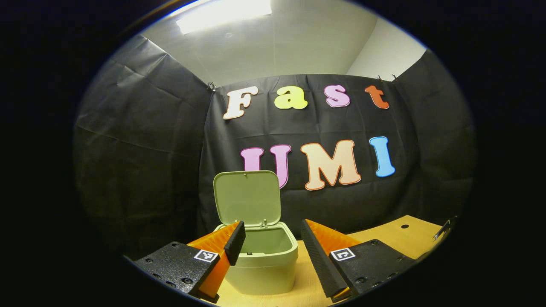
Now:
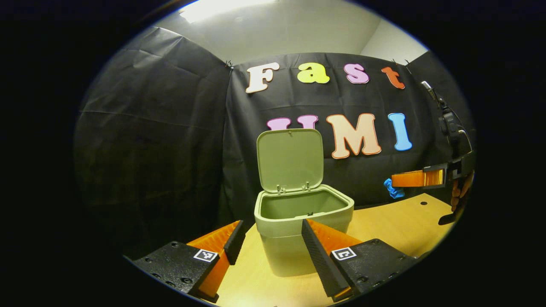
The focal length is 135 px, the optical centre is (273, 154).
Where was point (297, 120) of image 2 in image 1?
[269, 151]
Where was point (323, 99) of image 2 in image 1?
[299, 126]
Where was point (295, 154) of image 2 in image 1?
[251, 194]
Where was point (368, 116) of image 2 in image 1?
[347, 142]
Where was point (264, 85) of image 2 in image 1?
[241, 111]
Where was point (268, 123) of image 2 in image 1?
[242, 153]
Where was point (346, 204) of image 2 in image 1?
[291, 245]
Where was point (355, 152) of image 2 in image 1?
[332, 183]
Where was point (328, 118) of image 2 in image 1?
[302, 148]
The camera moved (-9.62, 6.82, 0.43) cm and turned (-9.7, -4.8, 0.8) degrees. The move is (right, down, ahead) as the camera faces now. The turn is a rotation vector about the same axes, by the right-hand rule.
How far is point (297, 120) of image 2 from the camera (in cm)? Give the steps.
In image 1: (269, 151)
Lens distortion: too large to triangulate
Depth ≈ 81.8 cm
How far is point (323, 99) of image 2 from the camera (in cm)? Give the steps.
In image 1: (299, 126)
Lens distortion: too large to triangulate
Depth ≈ 77.2 cm
